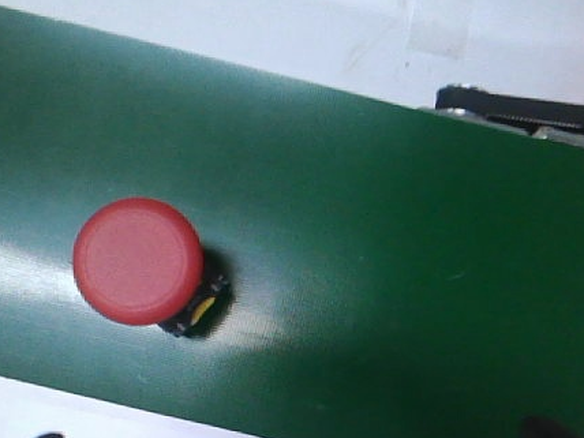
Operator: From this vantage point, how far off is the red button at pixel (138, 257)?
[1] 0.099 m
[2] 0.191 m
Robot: [2]
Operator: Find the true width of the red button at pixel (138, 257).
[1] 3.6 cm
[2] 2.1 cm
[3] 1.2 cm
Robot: [1]
